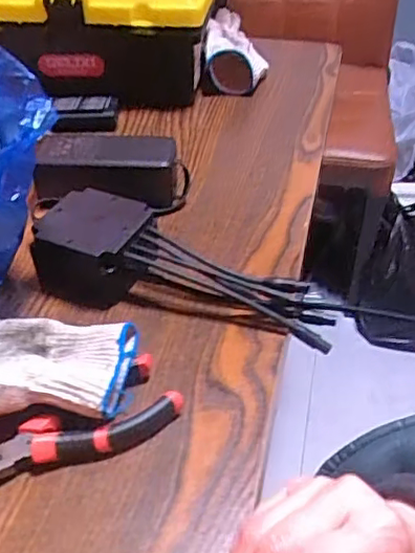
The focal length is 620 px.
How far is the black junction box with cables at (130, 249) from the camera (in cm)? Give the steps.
Endpoints: (32, 225), (343, 308)
Actual span ~ 25.1 cm
Span in the image = sqrt((343 - 32)**2 + (308 - 225)**2) = 322 px
Distance from the camera = focal length * actual span / span in the image = 620 * 25.1 / 322 = 48.3 cm
